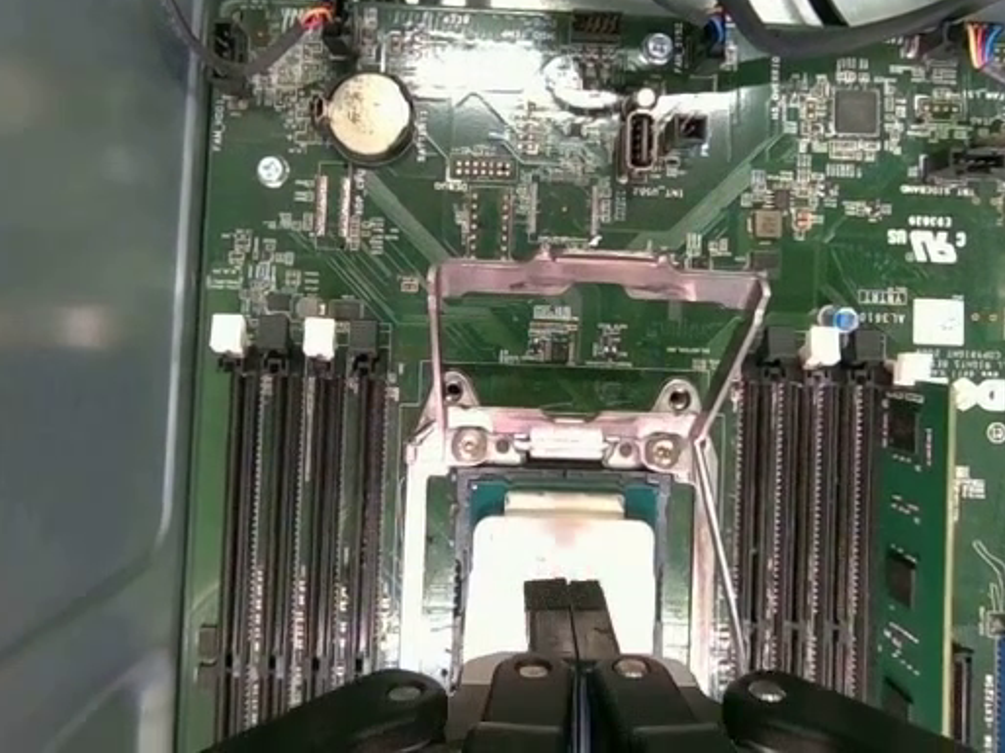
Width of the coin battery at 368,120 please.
approximately 2.2 centimeters
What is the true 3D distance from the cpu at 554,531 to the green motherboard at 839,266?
approximately 9.7 centimeters
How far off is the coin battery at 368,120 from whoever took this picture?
approximately 18.7 centimeters
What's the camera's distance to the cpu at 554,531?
approximately 18.1 centimeters
